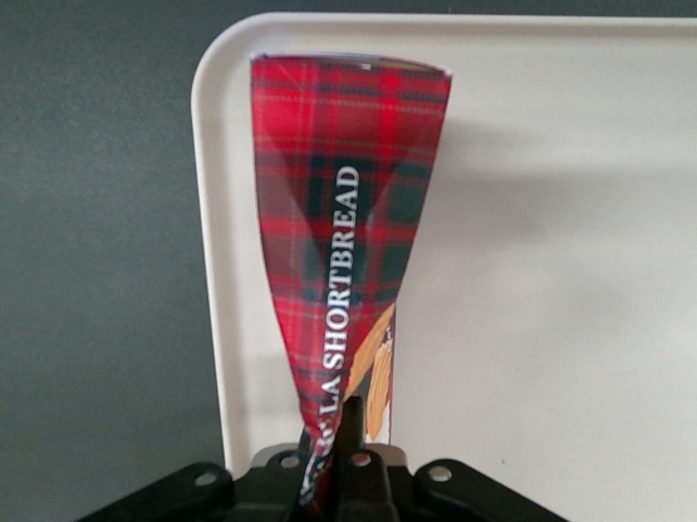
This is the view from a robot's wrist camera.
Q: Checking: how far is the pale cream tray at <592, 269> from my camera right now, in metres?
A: 0.223 m.
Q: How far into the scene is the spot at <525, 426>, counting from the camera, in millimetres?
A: Around 240 mm.
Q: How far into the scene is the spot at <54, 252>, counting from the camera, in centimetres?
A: It's 21.1 cm away.
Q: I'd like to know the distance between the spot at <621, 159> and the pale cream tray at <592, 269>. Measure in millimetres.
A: roughly 51 mm
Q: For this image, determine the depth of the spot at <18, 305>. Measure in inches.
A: Roughly 8.5 in from the viewpoint.
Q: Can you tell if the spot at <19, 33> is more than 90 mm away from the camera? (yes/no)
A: Yes
